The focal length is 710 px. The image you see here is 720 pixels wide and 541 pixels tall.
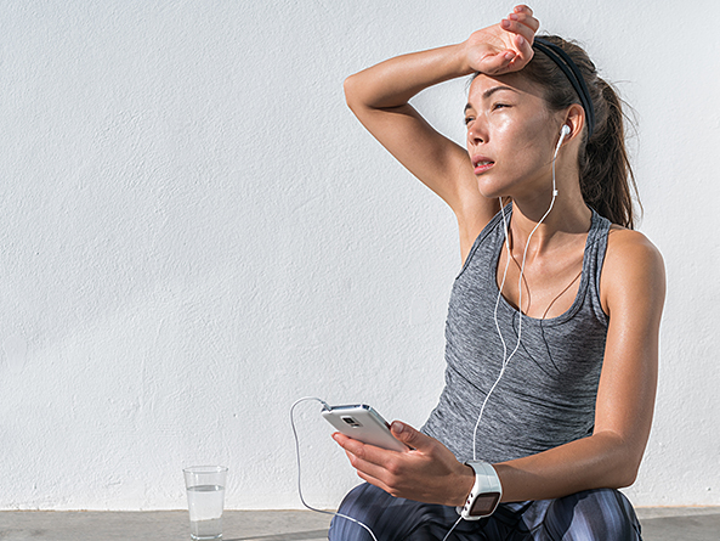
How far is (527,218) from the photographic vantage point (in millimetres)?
1155

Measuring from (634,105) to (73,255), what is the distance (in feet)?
5.56

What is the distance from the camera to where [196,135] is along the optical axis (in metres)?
2.03

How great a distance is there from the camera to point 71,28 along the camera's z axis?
78.9 inches

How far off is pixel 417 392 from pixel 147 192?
3.19ft

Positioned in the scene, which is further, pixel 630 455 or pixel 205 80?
pixel 205 80

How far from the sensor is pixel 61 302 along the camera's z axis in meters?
1.99

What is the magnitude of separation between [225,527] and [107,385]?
1.72ft

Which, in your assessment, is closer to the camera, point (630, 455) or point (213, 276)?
point (630, 455)

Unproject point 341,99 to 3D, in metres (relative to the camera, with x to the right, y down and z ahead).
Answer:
(-0.05, -0.50, 2.06)

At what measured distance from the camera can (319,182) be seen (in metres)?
2.05

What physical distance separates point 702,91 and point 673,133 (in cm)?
15

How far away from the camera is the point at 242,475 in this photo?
2025mm

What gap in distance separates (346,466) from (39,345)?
0.95 meters

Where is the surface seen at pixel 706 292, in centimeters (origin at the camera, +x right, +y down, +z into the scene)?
(101, 6, 212)

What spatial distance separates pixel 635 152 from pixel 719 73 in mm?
334

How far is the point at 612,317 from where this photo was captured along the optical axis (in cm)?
99

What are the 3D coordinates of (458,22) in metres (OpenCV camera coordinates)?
(0.29, -0.73, 2.09)

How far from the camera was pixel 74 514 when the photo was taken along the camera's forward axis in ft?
6.42

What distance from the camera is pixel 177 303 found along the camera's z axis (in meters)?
2.02
